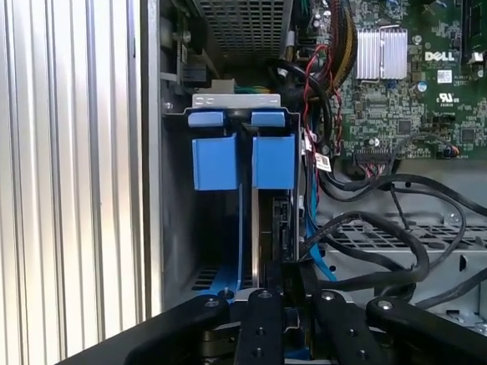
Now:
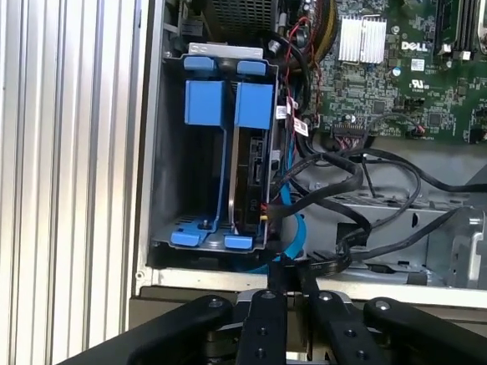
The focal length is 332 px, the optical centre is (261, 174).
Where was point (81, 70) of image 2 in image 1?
[75, 111]
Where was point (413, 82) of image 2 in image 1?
[441, 96]
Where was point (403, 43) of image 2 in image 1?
[427, 54]
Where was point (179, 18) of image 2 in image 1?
[178, 64]
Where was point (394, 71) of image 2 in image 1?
[419, 86]
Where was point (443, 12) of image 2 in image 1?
[470, 16]
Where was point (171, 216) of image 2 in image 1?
[186, 279]
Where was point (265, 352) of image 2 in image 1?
on the gripper
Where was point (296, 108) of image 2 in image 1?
[315, 142]
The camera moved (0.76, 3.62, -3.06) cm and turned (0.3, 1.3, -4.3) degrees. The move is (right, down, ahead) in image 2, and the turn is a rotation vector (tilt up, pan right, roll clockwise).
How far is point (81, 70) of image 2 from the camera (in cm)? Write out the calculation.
Same point in image 1: (75, 111)
Lens distortion: small
Corrected for the turn = (75, 111) rotated by (-0.3, -1.3, 4.3) degrees = (70, 98)
Disparity in y = 98 - 70 = 28 px
Pixels from centre = 98 - 174 = -76 px
Depth = (focal length × move down - pixels from centre × move ahead) / disparity = (332 × 3.62 - (-76) × (-3.06)) / 28 = (1201.84 - 232.56) / 28 = 969.28 / 28 = 34.6 cm
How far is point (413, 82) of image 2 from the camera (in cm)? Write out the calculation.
Same point in image 1: (441, 96)
Lens distortion: small
Corrected for the turn = (441, 96) rotated by (-0.3, -1.3, 4.3) degrees = (436, 112)
Disparity in y = 112 - 82 = 30 px
Pixels from centre = 112 - 174 = -62 px
Depth = (focal length × move down - pixels from centre × move ahead) / disparity = (332 × 3.62 - (-62) × (-3.06)) / 30 = (1201.84 - 189.72) / 30 = 1012.12 / 30 = 33.7 cm
